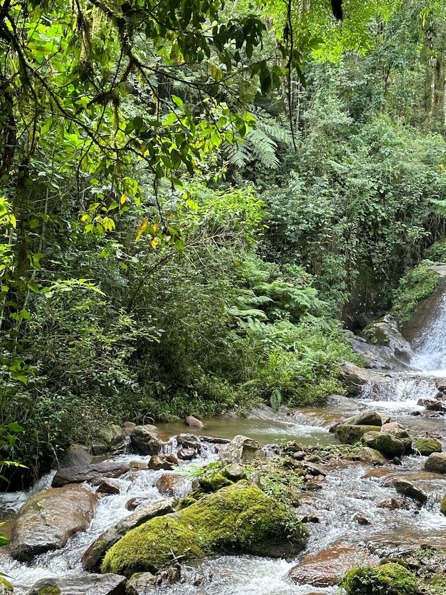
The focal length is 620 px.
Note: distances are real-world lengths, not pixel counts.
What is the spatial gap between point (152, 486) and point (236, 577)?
2.24 metres

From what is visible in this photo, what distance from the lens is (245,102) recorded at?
2.59m

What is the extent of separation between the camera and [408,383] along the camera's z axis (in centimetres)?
1346

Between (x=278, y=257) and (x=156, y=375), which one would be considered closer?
(x=156, y=375)

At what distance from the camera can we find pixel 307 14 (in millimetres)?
3619

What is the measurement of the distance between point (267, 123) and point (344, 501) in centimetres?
1364

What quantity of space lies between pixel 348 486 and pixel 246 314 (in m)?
6.37

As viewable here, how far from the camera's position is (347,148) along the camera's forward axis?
1916 cm

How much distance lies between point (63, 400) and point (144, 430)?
6.05 feet

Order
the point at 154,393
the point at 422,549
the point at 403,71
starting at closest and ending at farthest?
the point at 422,549 < the point at 154,393 < the point at 403,71

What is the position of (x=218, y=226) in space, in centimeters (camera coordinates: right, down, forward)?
(-9, -132, 1164)

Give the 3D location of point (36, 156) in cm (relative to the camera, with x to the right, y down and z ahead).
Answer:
(-205, -155, 672)

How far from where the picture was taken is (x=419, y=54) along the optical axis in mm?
23472

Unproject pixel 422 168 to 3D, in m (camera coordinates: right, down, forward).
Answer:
(6.36, -4.13, 20.52)

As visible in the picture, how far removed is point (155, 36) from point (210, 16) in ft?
0.76

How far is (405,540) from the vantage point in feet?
20.0

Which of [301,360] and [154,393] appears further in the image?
[301,360]

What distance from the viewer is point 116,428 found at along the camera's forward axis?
8787 millimetres

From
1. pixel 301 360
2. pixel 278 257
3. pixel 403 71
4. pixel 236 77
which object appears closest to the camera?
pixel 236 77

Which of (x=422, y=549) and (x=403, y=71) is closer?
(x=422, y=549)

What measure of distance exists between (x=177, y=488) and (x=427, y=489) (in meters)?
2.93

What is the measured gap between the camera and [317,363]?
13.6 meters

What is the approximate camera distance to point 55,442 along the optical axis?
7543mm
